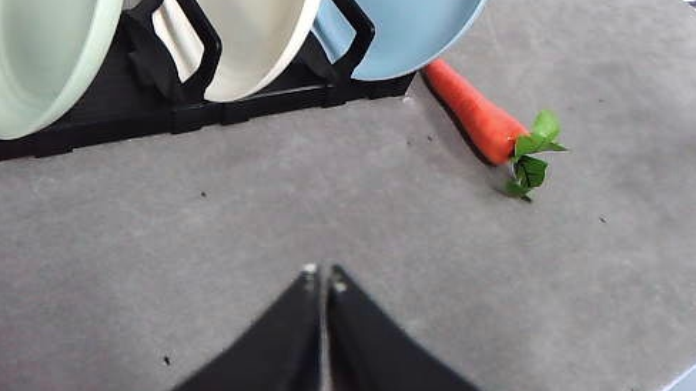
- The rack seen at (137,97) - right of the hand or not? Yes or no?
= no
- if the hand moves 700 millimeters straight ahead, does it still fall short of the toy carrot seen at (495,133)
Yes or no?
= no
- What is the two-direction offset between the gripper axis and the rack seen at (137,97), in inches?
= 5.4 to the left; 2.1 down
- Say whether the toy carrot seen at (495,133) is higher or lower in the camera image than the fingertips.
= higher
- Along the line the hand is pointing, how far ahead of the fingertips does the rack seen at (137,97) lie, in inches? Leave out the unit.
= 13.5
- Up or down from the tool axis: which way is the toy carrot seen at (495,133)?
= down
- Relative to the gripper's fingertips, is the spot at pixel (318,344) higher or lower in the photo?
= lower
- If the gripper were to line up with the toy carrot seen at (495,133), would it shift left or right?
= right
